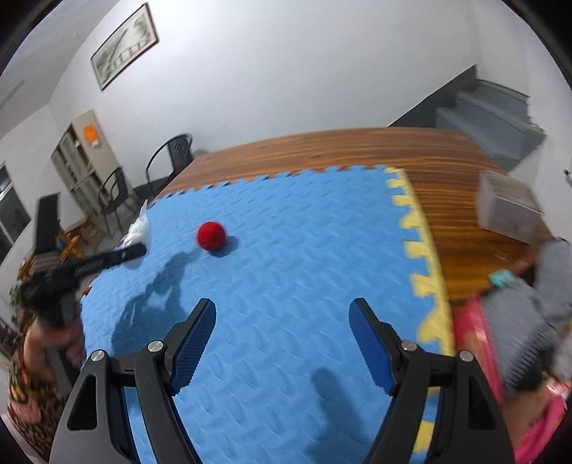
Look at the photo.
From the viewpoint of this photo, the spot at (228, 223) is 33.3 centimetres away.
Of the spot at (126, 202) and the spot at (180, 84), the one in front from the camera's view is the spot at (180, 84).
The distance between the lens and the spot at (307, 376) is 15.2 centimetres.
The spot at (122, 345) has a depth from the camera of 21.0 centimetres.
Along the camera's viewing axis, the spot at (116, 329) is 23.1 centimetres out.
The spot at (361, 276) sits 20.7 centimetres from the camera.
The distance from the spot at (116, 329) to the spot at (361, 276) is 32.9 centimetres.
